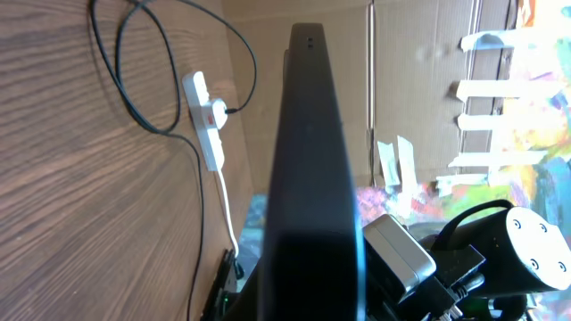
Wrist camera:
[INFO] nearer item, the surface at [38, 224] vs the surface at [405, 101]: The surface at [38, 224].
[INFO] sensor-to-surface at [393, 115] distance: 95.9cm.
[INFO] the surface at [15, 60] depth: 22.4cm.
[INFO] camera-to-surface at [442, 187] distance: 105.0cm.
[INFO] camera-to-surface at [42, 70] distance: 24.6cm.
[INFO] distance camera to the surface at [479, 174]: 102.8cm.
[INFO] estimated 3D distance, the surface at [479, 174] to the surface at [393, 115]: 39.5cm.
